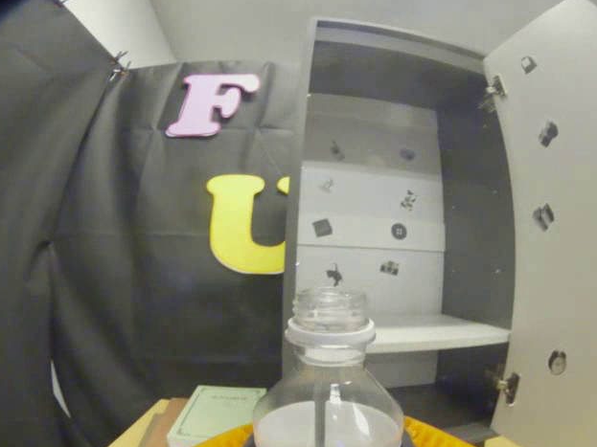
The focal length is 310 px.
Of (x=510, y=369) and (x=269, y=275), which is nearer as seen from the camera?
(x=510, y=369)

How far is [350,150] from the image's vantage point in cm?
73.1

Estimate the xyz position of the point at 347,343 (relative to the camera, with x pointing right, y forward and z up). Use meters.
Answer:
(0.016, 0.092, -0.044)

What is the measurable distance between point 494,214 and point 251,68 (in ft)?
3.51

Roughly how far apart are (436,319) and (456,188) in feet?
1.13

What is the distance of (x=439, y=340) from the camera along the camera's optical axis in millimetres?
370

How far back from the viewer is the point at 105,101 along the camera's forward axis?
944mm

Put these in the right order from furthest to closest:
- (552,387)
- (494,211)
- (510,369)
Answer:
(494,211)
(510,369)
(552,387)

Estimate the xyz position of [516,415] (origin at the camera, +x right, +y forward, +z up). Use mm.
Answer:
(345, 296, -331)

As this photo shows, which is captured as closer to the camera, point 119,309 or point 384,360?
point 384,360

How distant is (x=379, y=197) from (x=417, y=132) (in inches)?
9.92

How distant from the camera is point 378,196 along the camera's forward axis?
2.324ft

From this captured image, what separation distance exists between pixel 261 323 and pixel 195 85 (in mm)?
980

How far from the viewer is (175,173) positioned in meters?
0.89

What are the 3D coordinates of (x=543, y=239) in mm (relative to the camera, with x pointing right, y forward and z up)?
(361, 348, -11)

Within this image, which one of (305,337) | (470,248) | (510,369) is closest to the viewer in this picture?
(305,337)

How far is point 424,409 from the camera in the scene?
460 mm

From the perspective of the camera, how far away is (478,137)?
548 mm

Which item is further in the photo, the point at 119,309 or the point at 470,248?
the point at 119,309

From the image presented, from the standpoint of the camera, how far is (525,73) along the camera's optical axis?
36.0 centimetres

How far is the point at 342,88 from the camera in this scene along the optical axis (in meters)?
0.72

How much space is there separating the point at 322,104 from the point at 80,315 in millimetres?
971

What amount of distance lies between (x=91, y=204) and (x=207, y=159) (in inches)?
16.25
